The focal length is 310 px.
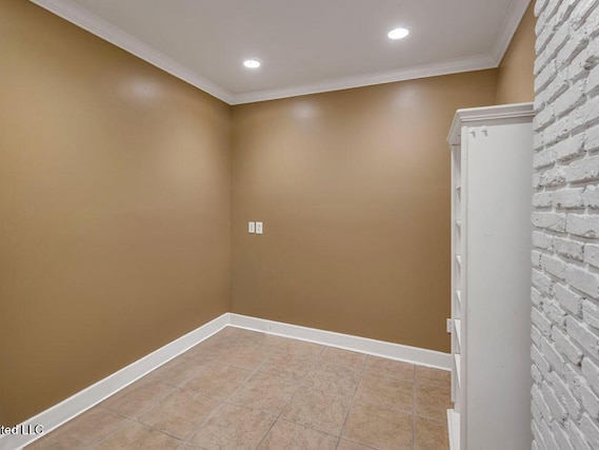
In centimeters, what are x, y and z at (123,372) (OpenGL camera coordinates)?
(-134, -113, -234)

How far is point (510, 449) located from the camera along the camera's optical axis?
142 cm

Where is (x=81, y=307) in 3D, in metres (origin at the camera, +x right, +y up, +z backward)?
(-1.47, -0.55, -2.05)

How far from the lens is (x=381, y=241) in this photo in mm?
2956

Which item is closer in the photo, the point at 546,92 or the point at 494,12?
the point at 546,92

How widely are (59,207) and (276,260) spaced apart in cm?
200

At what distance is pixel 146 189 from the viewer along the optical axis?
98.9 inches

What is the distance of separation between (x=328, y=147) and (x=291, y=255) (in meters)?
1.17

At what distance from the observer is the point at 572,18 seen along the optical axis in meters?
1.07

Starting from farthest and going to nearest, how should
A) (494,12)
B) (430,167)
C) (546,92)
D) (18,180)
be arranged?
(430,167) → (494,12) → (18,180) → (546,92)

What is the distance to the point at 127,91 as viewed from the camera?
2.32 metres

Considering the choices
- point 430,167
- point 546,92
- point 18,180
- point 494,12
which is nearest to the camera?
point 546,92

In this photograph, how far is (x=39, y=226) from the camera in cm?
180

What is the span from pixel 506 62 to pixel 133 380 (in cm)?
366

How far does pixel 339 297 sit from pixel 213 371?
4.38 feet

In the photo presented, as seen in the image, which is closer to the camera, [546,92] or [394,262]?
[546,92]

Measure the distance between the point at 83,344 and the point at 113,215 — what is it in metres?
0.90

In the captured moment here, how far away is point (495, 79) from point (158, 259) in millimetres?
3159

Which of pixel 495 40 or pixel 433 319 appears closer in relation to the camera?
pixel 495 40

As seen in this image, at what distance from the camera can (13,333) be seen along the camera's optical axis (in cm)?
168

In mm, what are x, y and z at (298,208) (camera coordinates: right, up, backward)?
(-16, 174, -3256)

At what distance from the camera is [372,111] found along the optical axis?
2.95 m

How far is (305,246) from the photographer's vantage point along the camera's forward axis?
324 centimetres
